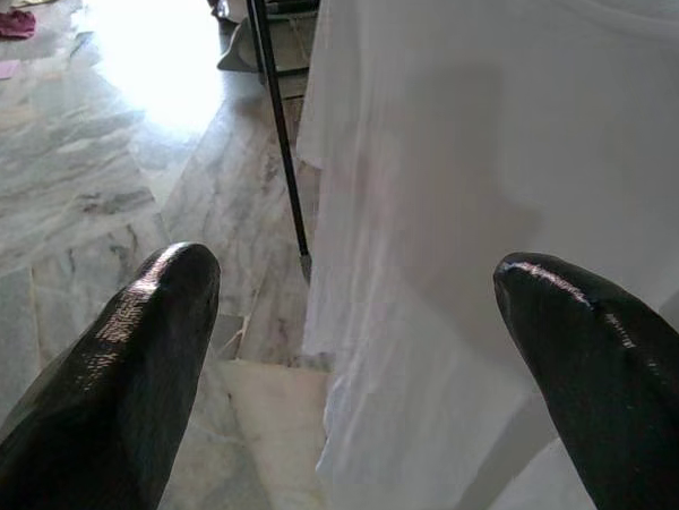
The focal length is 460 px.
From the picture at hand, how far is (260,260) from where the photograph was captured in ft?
3.395

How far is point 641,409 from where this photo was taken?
6.4cm

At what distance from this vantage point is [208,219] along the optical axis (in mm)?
1117

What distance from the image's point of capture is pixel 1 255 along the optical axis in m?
1.071

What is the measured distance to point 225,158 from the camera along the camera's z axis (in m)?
1.255

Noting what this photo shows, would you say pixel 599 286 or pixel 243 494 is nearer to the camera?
pixel 599 286

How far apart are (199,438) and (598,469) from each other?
2.751ft

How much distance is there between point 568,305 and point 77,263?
1.155 metres

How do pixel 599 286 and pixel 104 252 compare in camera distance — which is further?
pixel 104 252

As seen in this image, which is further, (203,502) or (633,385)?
(203,502)

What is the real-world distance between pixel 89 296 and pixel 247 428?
0.463 metres

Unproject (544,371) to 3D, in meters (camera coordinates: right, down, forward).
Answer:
(0.038, 0.022, 0.086)

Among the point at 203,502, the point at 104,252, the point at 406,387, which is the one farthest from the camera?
the point at 104,252

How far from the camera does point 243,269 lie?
3.346 feet

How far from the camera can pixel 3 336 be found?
0.938 metres

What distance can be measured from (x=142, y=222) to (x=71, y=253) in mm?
167

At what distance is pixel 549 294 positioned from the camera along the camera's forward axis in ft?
0.277

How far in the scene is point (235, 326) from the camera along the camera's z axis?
93.3cm

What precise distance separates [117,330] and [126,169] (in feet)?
4.316

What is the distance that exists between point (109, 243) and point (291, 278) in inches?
17.66

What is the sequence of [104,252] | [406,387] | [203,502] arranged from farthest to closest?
[104,252], [203,502], [406,387]

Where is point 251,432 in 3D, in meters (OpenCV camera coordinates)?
(-0.153, 0.310, 0.814)

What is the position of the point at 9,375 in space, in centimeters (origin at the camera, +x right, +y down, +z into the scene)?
(-63.0, 23.0, 88.5)
